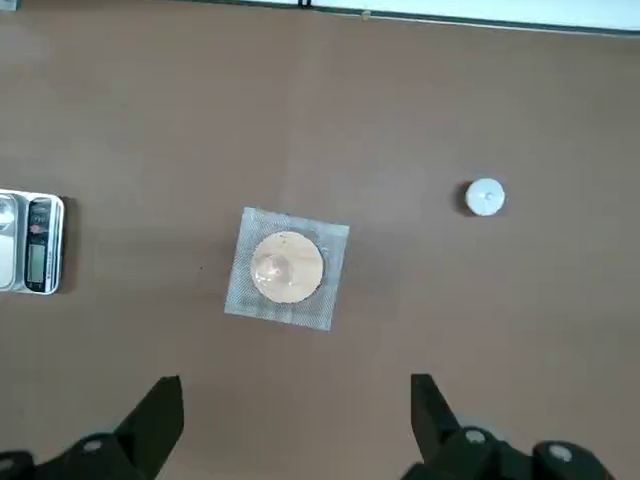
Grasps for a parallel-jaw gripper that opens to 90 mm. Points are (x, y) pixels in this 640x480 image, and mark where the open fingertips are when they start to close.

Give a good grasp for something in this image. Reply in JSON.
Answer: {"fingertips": [[473, 174], [481, 222]]}

